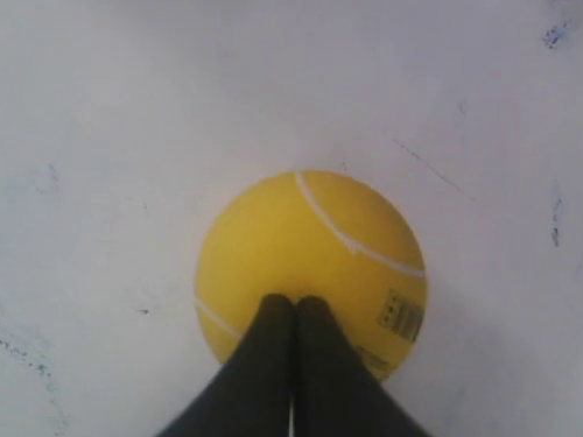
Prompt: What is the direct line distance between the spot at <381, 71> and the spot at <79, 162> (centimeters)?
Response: Around 9.2cm

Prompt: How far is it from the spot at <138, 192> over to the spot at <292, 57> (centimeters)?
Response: Around 5.9cm

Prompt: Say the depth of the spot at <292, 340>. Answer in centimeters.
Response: Around 9.9cm

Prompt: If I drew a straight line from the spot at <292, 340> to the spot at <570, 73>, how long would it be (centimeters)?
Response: Around 15.0cm

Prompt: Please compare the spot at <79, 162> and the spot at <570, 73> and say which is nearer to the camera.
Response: The spot at <79, 162>

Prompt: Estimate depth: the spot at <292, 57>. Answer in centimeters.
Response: Around 16.7cm

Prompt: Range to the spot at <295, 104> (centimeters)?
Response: Around 16.8cm

